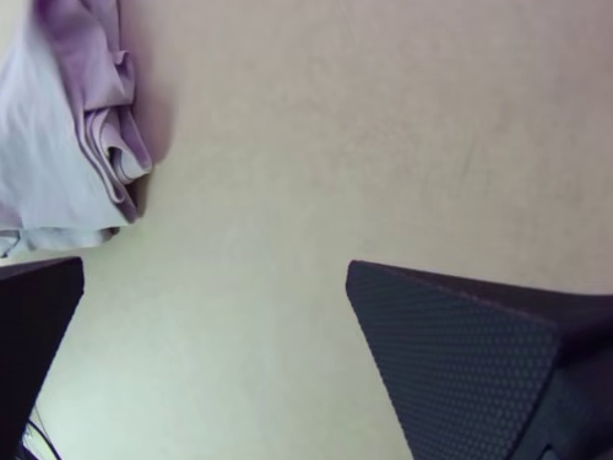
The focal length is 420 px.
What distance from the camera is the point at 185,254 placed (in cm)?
26.2

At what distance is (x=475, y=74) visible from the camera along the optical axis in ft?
0.529

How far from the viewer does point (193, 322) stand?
26.9 cm

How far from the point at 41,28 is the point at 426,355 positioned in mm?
301

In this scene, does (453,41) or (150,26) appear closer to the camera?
(453,41)

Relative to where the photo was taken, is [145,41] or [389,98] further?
[145,41]

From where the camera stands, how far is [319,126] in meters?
0.202

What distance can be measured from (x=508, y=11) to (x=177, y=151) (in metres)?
0.203

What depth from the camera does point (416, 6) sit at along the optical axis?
16.6 centimetres

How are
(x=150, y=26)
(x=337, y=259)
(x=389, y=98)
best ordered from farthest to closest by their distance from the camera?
1. (x=150, y=26)
2. (x=337, y=259)
3. (x=389, y=98)

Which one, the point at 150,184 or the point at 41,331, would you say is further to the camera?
the point at 150,184

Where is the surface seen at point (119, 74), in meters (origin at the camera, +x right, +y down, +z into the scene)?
(-0.126, -0.106, 0.253)

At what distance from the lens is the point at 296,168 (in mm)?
213

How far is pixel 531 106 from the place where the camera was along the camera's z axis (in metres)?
0.153

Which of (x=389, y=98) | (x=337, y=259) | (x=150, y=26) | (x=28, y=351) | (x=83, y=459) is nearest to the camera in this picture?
(x=28, y=351)

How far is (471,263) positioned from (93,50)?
27.1cm

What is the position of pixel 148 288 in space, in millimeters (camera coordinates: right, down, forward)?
(-111, 45, 286)

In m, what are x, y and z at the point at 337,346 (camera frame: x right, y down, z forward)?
(0.018, 0.062, 0.219)

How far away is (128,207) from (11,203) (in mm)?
154

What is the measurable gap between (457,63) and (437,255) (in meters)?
0.084

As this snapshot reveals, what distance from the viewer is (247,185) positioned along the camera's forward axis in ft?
0.751

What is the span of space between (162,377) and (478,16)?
0.309 metres

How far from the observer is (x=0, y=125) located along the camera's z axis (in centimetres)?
28.8
